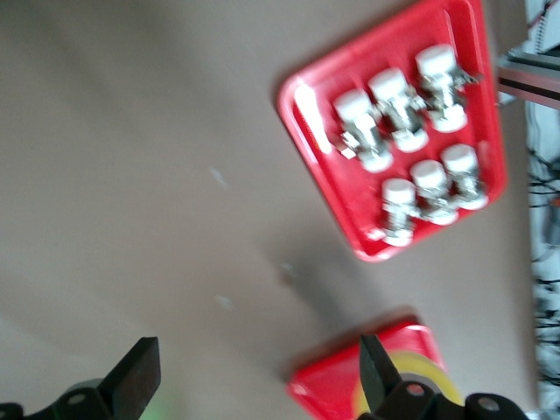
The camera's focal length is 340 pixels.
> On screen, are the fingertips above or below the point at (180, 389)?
Above.
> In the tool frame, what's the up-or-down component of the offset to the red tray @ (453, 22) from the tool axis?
276mm up.
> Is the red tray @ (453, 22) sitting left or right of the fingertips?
Right.
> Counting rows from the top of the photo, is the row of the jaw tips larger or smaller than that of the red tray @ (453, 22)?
Larger.
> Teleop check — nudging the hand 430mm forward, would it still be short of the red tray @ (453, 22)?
No.
